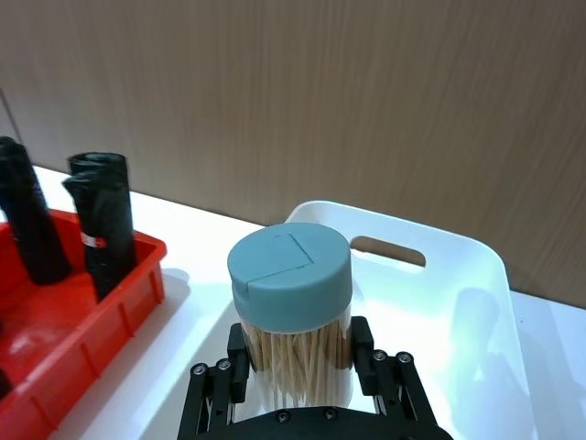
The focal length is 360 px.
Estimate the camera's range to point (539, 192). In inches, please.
Roughly 14.7 inches.
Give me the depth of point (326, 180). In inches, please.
17.8 inches or so.
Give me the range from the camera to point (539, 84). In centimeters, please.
The depth is 32.3 centimeters.
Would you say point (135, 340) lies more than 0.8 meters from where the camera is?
No
